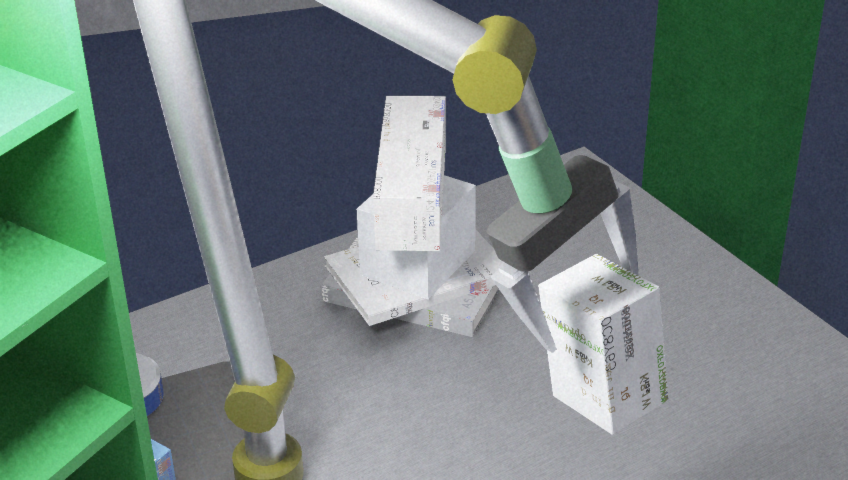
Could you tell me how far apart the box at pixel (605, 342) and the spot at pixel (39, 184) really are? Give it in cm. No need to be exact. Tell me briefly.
I'd say 48 cm.
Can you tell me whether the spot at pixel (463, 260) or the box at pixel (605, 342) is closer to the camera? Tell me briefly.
The nearer one is the box at pixel (605, 342).
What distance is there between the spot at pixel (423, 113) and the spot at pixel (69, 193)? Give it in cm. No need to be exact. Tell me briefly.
Roughly 56 cm.
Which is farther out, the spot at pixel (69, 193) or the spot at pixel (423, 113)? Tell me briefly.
The spot at pixel (423, 113) is deeper.
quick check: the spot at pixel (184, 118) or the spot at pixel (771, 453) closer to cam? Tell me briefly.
The spot at pixel (184, 118), by the look of it.
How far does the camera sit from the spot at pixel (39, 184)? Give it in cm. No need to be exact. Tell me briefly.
Its depth is about 114 cm.
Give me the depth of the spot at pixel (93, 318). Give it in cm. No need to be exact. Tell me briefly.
Estimated at 120 cm.
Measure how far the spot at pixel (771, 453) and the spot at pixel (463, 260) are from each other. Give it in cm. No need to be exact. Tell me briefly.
Around 41 cm, point to point.
